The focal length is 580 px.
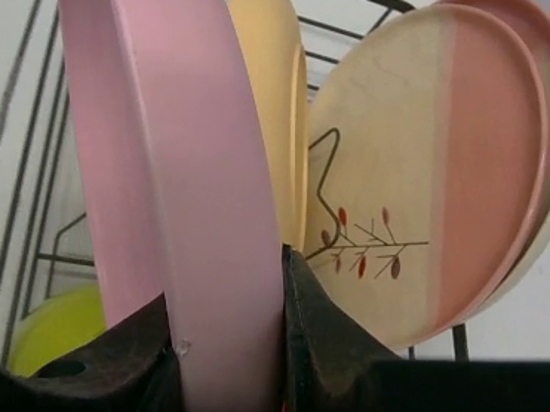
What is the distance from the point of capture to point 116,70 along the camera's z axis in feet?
0.81

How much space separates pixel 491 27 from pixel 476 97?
0.04 m

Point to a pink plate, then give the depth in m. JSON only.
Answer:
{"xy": [157, 137], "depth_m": 0.084}

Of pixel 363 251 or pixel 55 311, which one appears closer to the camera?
pixel 55 311

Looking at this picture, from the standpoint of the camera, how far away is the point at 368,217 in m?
0.35

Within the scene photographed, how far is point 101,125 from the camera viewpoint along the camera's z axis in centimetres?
25.5

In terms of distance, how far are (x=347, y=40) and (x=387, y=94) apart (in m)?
0.19

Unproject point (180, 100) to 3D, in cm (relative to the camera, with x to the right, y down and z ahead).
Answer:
(-1.4, -1.6, 8.7)

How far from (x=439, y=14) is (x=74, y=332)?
10.65 inches

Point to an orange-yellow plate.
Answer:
[267, 61]

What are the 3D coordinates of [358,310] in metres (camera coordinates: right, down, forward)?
(0.048, 0.061, 0.342)

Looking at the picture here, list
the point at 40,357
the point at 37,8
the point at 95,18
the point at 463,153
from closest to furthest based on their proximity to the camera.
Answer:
1. the point at 95,18
2. the point at 40,357
3. the point at 463,153
4. the point at 37,8

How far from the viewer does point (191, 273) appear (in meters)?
0.09

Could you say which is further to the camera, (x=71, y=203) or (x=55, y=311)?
(x=71, y=203)

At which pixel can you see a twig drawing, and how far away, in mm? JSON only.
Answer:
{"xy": [386, 223], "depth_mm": 342}

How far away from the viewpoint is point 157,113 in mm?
84

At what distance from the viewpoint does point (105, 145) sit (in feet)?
0.83

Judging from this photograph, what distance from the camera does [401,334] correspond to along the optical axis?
0.31 m

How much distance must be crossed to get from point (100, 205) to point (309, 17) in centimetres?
33.6

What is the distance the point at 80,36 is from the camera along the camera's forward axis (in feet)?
0.78
